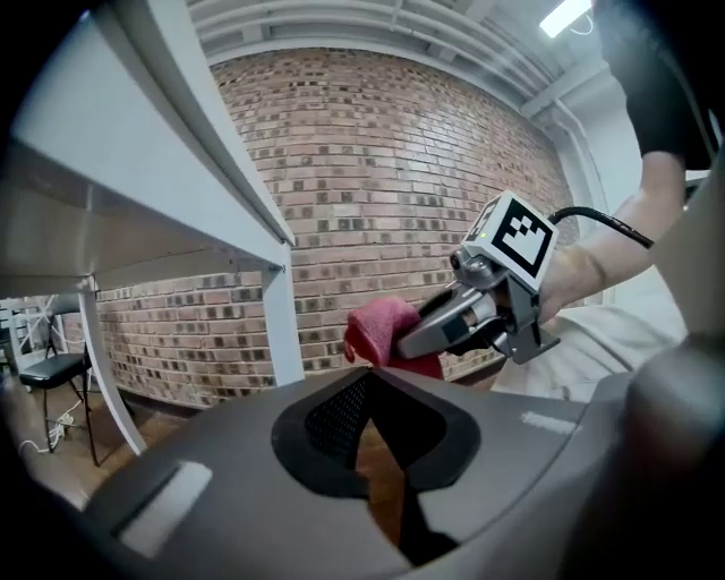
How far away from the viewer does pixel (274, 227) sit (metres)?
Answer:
The distance from the camera to pixel (274, 227) is 0.214 metres.
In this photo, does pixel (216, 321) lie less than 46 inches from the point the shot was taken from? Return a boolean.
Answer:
true
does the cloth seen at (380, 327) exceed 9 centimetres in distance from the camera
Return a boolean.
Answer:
true
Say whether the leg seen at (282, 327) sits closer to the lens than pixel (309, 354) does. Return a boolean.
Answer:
true
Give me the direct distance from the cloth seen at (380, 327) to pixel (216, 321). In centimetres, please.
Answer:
distance from the cloth seen at (380, 327) to pixel (216, 321) is roughly 73.1 centimetres
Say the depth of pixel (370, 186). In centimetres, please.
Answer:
From the lens, pixel (370, 186) is about 66.3 centimetres away.
